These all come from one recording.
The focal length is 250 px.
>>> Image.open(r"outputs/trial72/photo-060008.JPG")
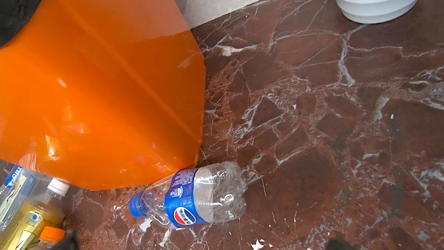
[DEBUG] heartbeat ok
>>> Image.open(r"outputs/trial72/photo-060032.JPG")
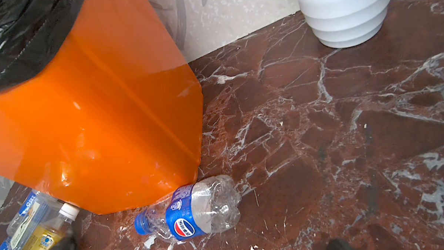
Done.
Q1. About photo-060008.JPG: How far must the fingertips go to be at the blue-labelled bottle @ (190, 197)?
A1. 0.191 m in a straight line.

